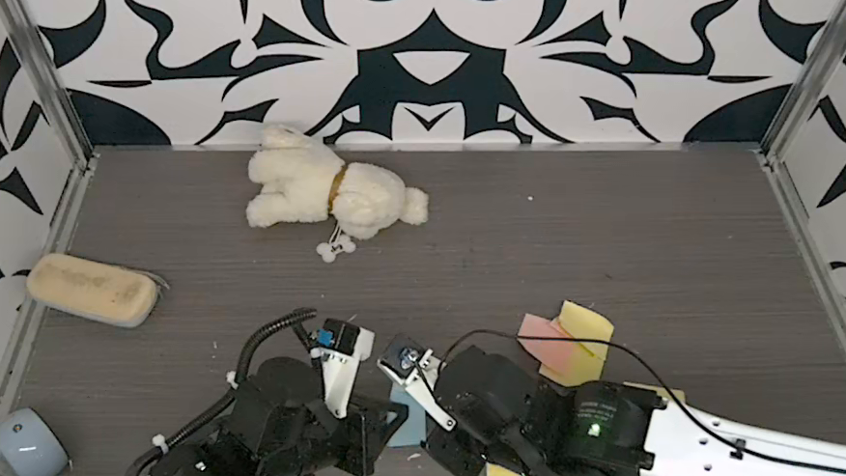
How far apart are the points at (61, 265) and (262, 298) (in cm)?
27.9
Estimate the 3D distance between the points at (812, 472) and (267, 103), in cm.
93.3
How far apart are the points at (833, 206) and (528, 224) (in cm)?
46.8
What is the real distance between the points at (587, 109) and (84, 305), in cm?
83.3
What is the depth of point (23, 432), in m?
0.82
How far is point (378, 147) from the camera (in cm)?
125.3
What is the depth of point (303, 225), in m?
1.09
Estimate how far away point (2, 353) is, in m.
1.04
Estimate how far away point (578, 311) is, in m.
1.02
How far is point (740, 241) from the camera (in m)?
1.12
